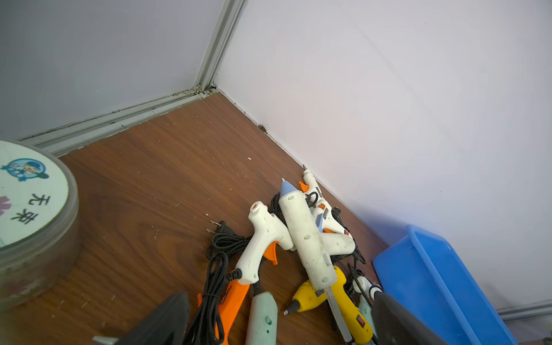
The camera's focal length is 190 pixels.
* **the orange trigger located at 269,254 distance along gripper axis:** 0.14 m
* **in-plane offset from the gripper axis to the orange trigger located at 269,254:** left: 0.01 m and down: 0.11 m
